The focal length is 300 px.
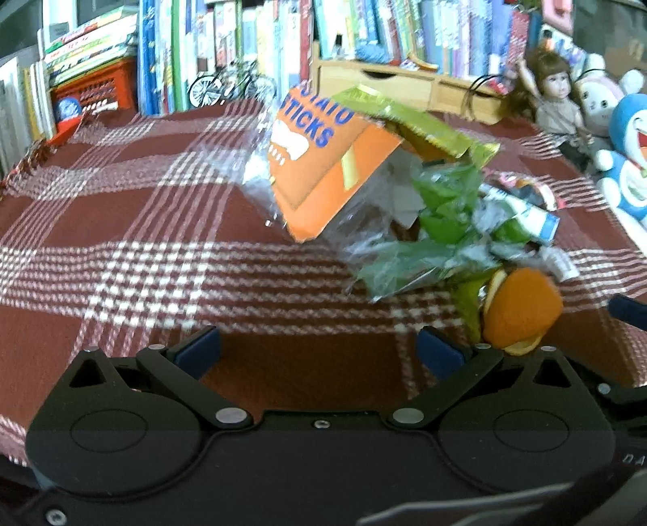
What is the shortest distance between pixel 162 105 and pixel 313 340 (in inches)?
23.03

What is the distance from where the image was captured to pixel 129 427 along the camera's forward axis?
0.048m

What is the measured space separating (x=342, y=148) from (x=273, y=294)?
9.8 centimetres

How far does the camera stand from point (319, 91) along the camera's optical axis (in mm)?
528

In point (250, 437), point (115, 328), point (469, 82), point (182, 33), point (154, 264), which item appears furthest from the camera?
point (469, 82)

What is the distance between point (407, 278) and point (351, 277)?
0.044 metres

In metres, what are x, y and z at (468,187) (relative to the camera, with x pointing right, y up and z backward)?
(0.090, 0.042, -0.168)

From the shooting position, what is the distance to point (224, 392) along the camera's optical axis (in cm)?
13.6

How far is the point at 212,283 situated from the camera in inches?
7.33

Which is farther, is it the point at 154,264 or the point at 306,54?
the point at 306,54

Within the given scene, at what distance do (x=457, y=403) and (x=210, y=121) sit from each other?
476 millimetres

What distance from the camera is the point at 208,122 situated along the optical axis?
41.5 centimetres

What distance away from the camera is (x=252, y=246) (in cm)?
21.3

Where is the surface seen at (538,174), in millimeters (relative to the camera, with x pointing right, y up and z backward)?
(330, 123, -362)

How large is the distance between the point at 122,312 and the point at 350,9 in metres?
0.640

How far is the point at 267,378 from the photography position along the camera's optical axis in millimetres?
144

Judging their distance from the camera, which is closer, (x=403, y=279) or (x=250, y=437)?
(x=250, y=437)

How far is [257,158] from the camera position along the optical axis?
22.0cm

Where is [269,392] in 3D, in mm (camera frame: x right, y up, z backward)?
(-26, -69, -139)

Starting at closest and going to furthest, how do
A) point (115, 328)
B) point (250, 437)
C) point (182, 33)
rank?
point (250, 437)
point (115, 328)
point (182, 33)

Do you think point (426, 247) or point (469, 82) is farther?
point (469, 82)

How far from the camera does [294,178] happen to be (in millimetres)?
193

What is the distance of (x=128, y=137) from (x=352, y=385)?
0.472 m
